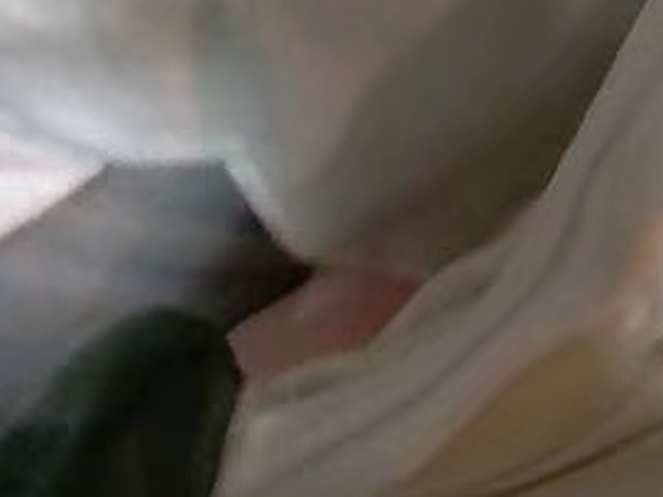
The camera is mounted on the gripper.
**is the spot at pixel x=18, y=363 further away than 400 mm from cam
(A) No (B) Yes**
A

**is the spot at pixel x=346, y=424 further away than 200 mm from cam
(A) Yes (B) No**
B

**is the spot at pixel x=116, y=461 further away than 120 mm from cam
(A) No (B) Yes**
A

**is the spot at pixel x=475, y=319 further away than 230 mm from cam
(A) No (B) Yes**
A

